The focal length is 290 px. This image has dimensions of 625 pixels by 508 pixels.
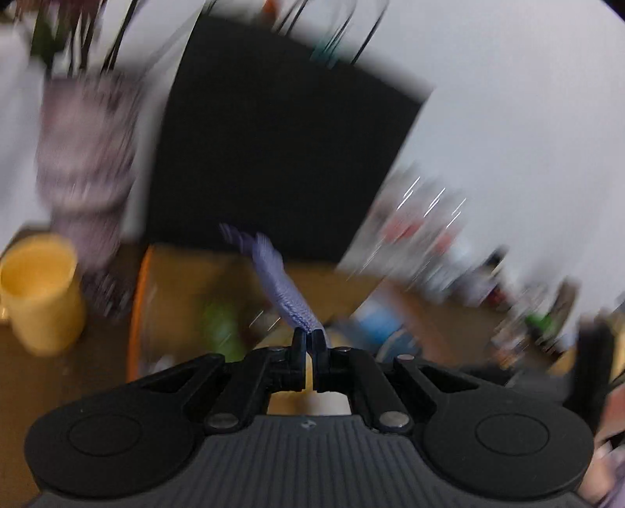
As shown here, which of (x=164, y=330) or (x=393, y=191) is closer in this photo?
(x=164, y=330)

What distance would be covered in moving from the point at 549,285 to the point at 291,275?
1038 mm

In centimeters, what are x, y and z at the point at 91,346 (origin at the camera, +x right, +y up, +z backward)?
(-22.3, -8.4, -22.7)

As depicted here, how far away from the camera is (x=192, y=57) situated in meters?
0.195

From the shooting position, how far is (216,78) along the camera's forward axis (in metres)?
0.214

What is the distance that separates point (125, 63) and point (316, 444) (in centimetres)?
40.3

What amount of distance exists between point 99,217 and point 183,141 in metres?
0.143

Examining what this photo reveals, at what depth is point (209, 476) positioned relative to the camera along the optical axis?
0.041 metres

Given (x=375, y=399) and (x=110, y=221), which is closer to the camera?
(x=375, y=399)

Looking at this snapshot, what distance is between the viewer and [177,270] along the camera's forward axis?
0.299 meters

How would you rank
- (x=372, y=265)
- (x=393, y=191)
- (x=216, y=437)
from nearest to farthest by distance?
(x=216, y=437), (x=393, y=191), (x=372, y=265)

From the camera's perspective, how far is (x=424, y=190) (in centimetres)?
49.0

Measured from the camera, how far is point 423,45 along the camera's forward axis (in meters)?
0.319

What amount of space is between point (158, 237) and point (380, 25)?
398 mm

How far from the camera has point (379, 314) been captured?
1.344 feet

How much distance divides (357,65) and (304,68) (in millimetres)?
54

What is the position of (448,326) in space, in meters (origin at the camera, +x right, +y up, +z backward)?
(0.267, -0.122, -0.515)

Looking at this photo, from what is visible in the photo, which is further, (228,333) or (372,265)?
(372,265)

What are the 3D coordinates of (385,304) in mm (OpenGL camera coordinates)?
(109, -60, -417)

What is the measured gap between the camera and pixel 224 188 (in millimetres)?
285

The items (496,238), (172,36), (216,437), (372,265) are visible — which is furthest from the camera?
(496,238)

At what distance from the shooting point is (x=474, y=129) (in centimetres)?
43.4

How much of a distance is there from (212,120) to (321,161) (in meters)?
0.121
